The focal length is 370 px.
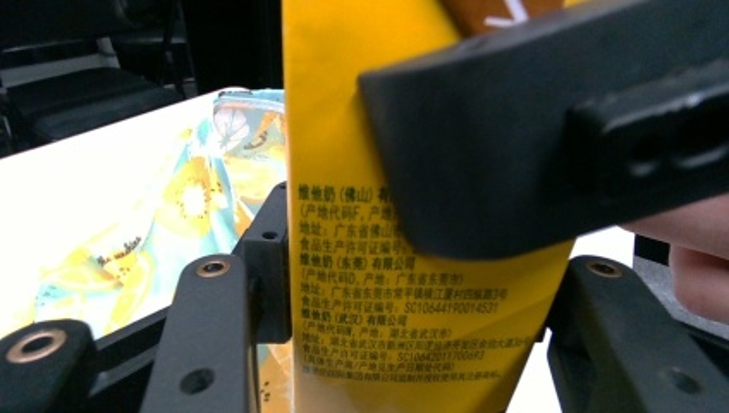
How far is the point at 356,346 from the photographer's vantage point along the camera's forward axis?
73mm

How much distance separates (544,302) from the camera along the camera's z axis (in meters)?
0.070

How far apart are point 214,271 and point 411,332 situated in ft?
0.135

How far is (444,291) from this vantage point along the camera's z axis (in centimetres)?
6.8

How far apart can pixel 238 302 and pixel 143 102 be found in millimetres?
1246

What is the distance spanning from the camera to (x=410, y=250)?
6.4 centimetres

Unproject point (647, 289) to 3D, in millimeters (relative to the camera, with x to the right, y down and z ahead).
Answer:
(52, 15, 68)

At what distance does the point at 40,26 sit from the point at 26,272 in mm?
908

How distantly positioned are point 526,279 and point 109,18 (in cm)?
133.2

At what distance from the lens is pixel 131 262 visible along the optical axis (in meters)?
0.203

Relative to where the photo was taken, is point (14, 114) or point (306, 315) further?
point (14, 114)

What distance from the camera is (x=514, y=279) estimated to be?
0.221 ft

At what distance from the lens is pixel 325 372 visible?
76 millimetres

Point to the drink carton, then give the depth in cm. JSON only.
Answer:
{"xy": [379, 214], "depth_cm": 6.1}

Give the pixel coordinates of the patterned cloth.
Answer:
[189,198]

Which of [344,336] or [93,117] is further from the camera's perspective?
[93,117]

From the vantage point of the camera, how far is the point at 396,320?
70 millimetres

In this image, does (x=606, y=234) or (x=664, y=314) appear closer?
(x=664, y=314)

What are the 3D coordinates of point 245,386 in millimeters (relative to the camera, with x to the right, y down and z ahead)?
(-16, 23, 48)
